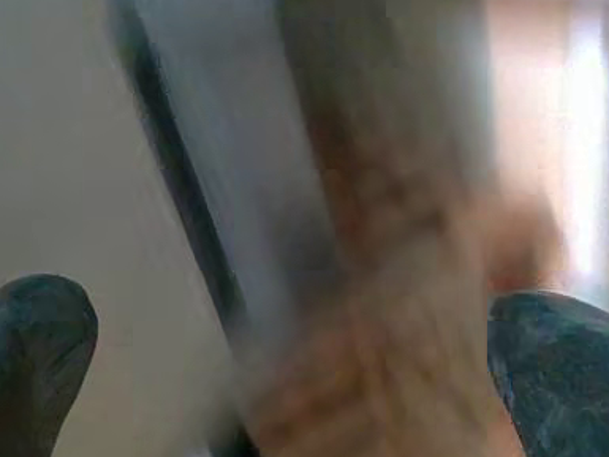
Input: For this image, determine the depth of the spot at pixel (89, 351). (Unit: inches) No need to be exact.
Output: about 4 inches
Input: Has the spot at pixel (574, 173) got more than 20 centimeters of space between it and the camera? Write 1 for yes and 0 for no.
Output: 1
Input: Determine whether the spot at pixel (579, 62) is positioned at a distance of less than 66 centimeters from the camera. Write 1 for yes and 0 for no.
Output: 1
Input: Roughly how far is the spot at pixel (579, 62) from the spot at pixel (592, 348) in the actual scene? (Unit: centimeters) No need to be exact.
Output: about 29 centimeters
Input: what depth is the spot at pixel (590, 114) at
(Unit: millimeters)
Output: about 345 millimeters
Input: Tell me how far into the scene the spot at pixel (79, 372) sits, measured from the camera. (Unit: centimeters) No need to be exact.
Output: about 10 centimeters
